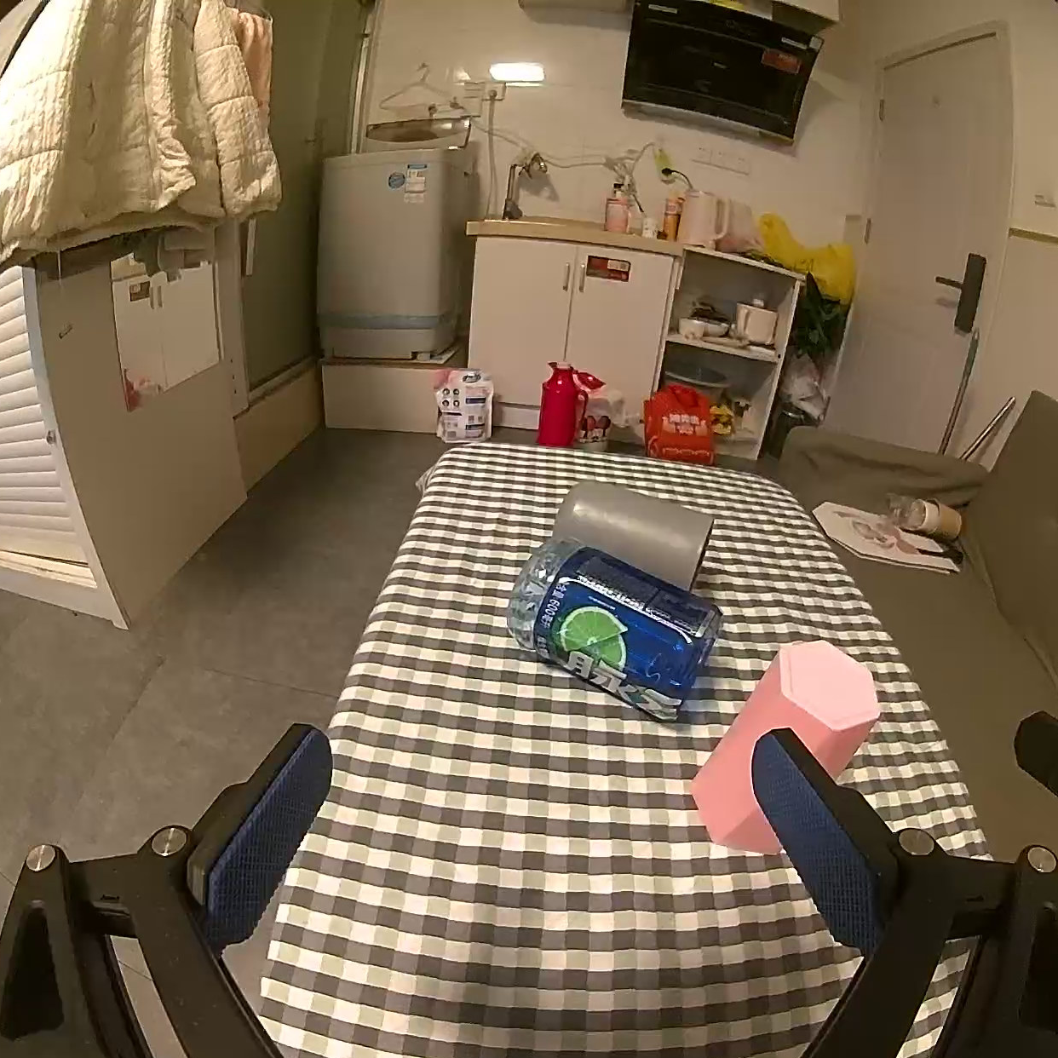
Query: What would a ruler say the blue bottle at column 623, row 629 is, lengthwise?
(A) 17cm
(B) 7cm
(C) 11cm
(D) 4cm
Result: C
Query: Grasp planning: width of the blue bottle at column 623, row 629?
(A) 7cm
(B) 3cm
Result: A
